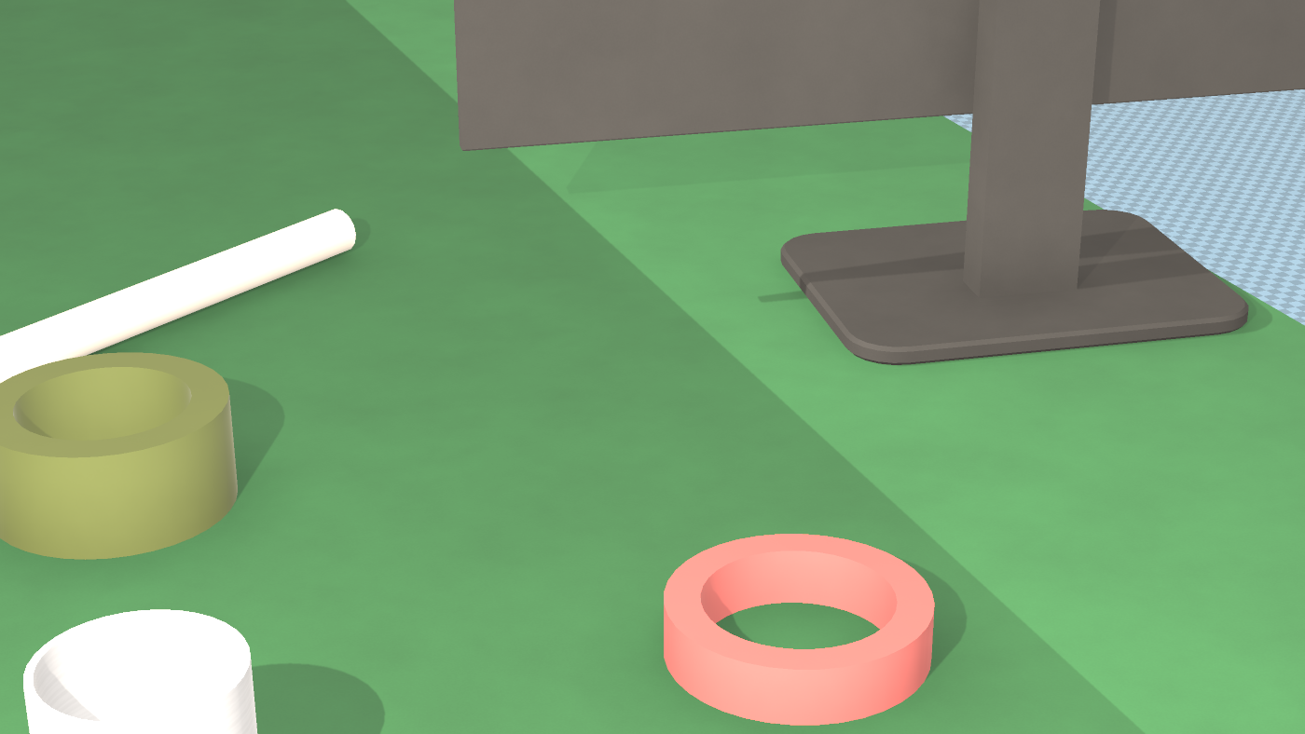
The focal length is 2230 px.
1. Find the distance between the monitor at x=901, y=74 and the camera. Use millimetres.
About 1147 millimetres
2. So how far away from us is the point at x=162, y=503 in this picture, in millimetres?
About 944 millimetres
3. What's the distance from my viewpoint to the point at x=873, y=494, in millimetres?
About 996 millimetres
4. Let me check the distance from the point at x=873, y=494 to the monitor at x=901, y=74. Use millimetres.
About 259 millimetres
